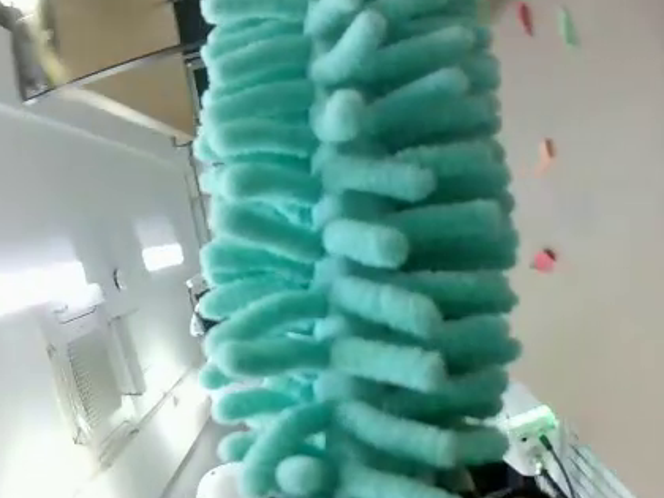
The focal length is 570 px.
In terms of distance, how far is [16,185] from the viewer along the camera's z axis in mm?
2759

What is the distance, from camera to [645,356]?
0.321m

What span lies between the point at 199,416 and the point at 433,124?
4.798 m

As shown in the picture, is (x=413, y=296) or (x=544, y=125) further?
(x=544, y=125)

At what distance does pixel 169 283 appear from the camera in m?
4.702

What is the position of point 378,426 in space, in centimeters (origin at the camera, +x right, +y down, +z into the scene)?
(0.8, 3.2, 9.9)

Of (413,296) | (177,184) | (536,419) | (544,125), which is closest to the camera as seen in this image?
(413,296)

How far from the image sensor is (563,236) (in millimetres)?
431

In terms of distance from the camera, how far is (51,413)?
2.576m

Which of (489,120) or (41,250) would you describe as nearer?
(489,120)

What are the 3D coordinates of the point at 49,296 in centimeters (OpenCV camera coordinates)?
(-155.5, 24.8, 285.9)

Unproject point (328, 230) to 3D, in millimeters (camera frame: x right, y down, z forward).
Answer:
(-1, -4, 107)

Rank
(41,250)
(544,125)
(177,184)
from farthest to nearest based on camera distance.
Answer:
1. (177,184)
2. (41,250)
3. (544,125)

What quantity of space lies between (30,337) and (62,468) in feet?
2.265

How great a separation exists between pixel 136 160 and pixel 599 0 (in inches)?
183.92

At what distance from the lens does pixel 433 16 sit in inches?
4.36

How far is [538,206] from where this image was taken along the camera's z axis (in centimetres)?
47.6

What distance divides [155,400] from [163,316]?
785 mm

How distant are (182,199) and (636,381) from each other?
551.6 cm

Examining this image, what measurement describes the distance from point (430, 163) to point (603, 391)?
0.369 m

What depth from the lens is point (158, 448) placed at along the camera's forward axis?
364.7 cm

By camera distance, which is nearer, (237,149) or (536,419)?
(237,149)

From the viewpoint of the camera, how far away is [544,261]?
1.604 ft
